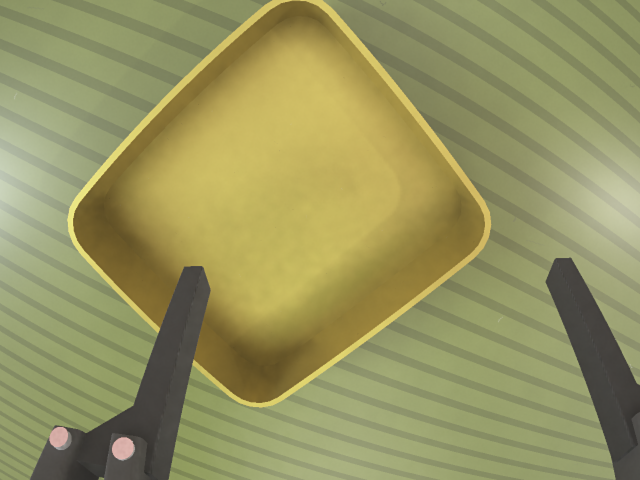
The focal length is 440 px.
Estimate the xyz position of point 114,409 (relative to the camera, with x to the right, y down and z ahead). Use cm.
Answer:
(-10.4, 8.4, 19.2)

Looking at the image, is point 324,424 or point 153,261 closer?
point 153,261

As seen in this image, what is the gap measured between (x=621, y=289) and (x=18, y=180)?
0.277 meters

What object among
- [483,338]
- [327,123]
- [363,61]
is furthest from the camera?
[483,338]

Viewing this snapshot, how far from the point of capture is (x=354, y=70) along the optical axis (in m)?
0.143

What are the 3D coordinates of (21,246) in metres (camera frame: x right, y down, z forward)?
(-0.134, 0.003, 0.165)

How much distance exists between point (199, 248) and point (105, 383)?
0.091 m

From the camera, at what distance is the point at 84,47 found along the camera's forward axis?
14.1cm

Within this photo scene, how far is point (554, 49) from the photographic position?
0.142 m

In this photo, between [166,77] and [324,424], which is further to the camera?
[324,424]

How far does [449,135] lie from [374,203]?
0.123 feet

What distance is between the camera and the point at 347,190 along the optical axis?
156 millimetres

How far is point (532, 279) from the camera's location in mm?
172

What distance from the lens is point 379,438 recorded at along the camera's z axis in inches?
7.77

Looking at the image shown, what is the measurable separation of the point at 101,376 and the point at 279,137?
0.140m

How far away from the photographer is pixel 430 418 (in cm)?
19.4

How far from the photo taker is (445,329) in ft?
0.585
